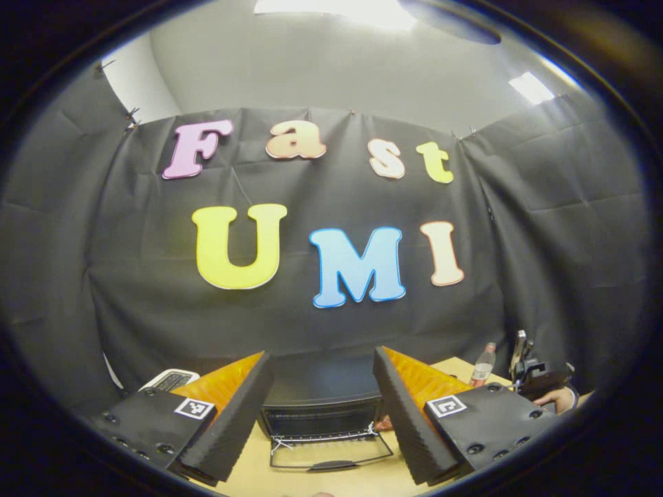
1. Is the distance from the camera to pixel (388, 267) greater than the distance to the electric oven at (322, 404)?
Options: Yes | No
Yes
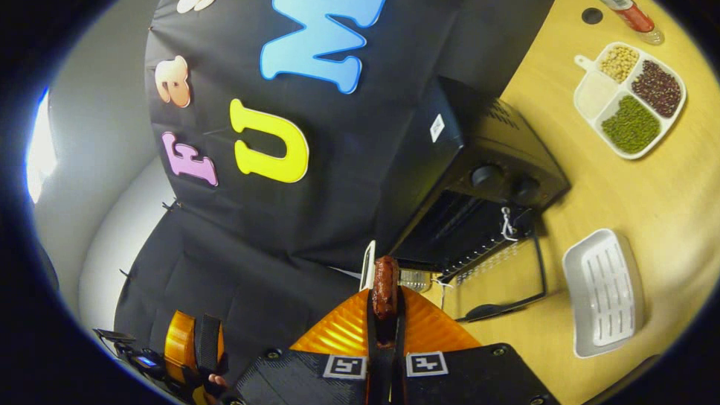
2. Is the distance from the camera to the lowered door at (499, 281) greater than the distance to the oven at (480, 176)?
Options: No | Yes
Yes
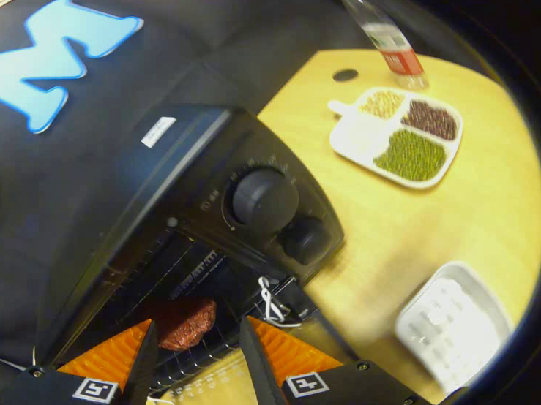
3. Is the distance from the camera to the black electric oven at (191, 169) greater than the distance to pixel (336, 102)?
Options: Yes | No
No
